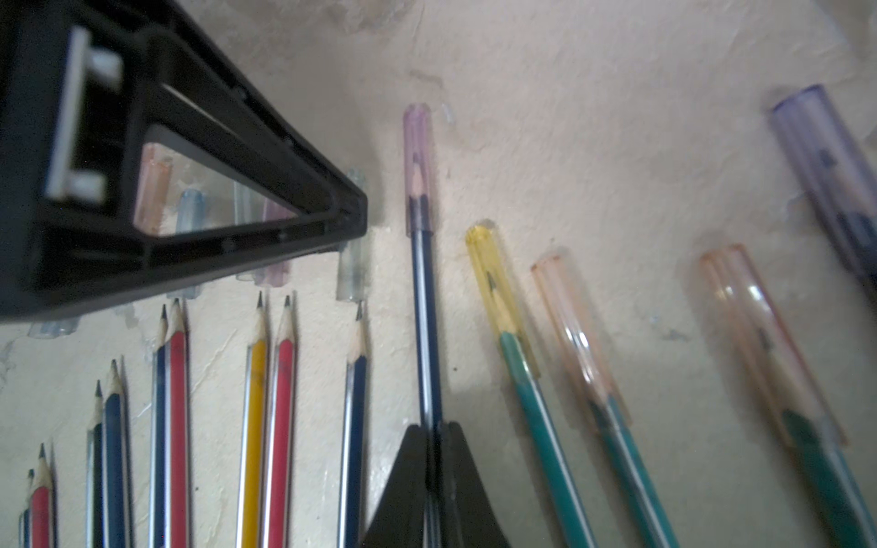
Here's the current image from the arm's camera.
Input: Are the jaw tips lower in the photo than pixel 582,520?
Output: no
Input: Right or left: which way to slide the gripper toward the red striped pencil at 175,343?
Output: left
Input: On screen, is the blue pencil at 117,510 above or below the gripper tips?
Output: below
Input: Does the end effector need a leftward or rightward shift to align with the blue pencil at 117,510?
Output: left
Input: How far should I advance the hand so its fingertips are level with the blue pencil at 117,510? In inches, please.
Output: about 0.4 in
